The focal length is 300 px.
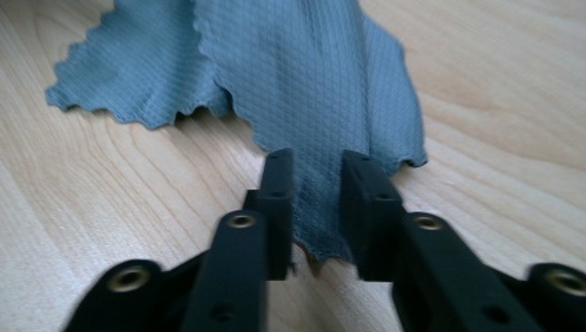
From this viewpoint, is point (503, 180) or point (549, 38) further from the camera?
point (549, 38)

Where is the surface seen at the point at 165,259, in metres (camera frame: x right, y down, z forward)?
(-0.043, 0.032, 0.102)

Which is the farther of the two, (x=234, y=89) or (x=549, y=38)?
(x=549, y=38)

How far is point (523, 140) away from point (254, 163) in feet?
0.388

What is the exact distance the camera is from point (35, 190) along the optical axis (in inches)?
4.43

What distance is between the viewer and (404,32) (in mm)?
164

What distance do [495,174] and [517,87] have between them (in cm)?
5.6

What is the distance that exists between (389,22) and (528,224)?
0.121 m

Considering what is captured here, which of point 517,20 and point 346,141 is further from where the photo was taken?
point 517,20

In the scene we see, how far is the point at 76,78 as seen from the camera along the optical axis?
0.137 meters

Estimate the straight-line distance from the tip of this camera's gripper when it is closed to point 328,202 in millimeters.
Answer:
16

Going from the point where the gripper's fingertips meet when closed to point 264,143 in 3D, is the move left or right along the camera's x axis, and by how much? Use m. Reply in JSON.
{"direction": "left", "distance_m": 0.019}

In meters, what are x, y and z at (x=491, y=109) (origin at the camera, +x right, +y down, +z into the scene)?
(0.093, -0.026, 0.140)

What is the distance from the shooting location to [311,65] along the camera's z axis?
4.34 inches

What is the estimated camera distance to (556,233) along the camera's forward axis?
0.112 meters

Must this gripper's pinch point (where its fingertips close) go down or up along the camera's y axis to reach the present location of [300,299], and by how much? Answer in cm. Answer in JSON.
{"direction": "down", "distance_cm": 3.7}

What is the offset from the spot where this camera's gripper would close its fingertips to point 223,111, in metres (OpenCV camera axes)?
(-0.036, -0.028, 0.007)

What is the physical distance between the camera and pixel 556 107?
0.468ft

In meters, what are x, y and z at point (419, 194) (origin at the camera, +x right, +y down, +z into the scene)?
(0.050, 0.011, 0.118)

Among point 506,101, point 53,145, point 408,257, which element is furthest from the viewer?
point 506,101

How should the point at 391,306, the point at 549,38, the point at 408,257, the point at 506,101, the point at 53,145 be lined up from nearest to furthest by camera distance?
the point at 408,257 → the point at 391,306 → the point at 53,145 → the point at 506,101 → the point at 549,38

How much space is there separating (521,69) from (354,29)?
3.98 inches

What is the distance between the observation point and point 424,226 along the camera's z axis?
69 mm

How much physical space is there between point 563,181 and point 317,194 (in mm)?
106

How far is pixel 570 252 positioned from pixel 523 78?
0.289 feet

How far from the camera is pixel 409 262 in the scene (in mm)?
64

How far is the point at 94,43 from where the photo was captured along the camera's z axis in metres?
0.146
